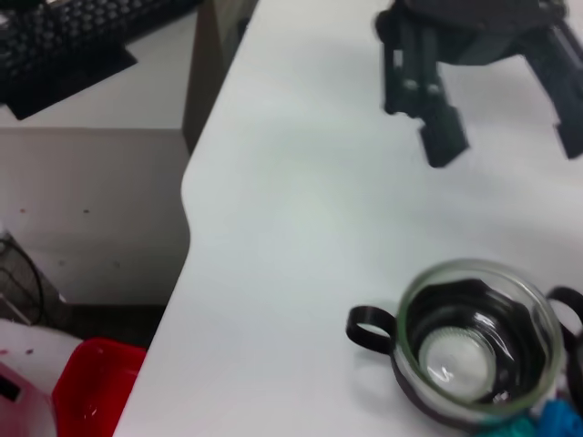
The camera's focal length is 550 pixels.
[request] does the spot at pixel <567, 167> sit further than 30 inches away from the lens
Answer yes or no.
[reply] no
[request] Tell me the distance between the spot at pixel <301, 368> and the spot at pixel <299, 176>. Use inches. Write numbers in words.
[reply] five inches
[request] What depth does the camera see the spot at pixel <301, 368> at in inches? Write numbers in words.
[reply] twelve inches
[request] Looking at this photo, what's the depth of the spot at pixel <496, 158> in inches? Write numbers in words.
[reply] fifteen inches
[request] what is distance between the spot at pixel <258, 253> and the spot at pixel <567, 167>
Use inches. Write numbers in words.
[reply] eight inches
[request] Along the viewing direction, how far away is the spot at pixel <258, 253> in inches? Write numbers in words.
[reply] thirteen inches
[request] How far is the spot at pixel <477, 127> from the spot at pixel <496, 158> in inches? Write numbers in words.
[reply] one inch
